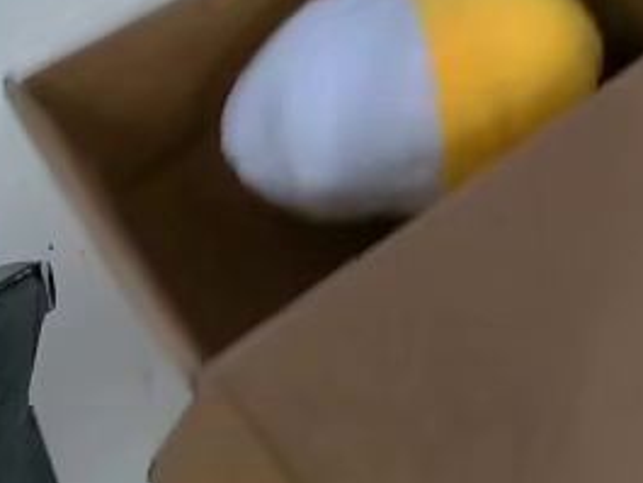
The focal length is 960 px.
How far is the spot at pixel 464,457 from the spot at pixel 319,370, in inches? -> ~1.2 inches
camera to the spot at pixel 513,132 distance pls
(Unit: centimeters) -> About 20.9 centimeters.
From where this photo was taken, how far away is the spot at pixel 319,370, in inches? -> Depth: 6.8 inches.
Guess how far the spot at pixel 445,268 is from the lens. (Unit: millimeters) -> The camera is 178 millimeters from the spot at pixel 445,268.
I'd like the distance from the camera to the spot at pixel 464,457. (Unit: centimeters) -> That's 16.8 centimeters.
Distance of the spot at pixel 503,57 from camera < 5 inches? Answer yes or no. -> No
